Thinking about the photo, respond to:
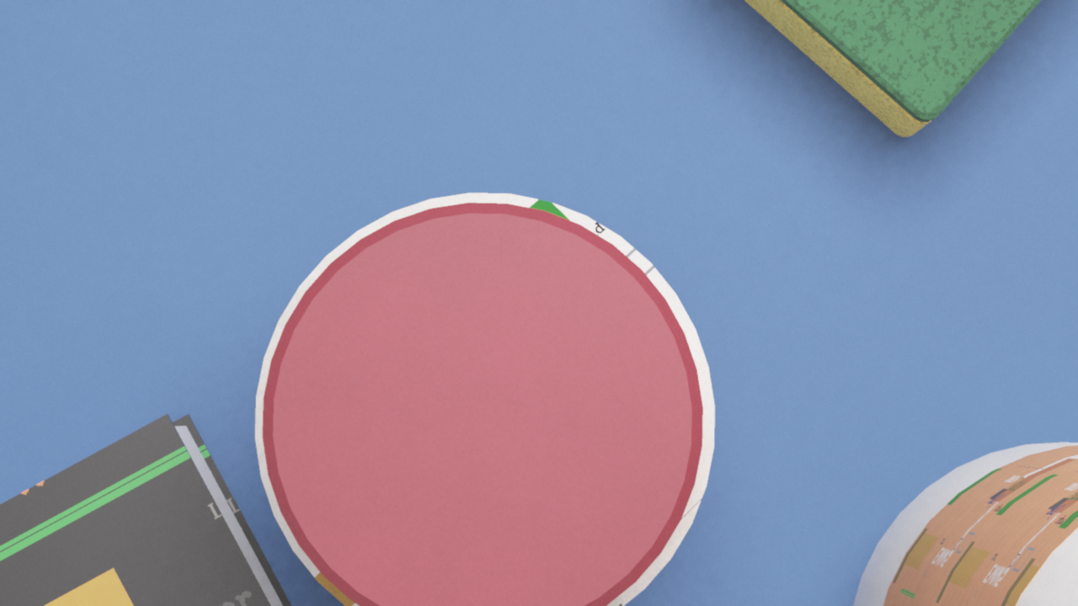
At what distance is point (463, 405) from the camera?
422 mm

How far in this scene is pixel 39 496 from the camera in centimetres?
49.3

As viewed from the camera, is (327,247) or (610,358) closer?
(610,358)

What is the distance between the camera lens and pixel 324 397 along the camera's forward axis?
422 millimetres

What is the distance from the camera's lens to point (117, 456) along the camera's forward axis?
49.3 centimetres

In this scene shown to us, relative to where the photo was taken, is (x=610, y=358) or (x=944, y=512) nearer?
(x=610, y=358)

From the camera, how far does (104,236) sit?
526 mm

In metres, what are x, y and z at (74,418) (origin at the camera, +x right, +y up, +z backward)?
(-0.097, -0.024, -0.524)

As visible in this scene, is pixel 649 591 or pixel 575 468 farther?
pixel 649 591

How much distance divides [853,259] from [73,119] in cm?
16.6

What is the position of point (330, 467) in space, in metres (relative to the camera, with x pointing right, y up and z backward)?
(-0.035, -0.028, -0.422)

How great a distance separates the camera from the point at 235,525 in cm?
51.6

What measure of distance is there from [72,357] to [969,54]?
194 millimetres

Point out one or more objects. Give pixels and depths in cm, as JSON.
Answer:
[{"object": "jar", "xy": [484, 411], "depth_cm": 42.2}]

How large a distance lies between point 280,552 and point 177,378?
1.66 inches

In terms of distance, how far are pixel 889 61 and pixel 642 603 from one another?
12.3 cm

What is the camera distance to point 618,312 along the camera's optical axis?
1.387 ft

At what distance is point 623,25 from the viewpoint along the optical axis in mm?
528
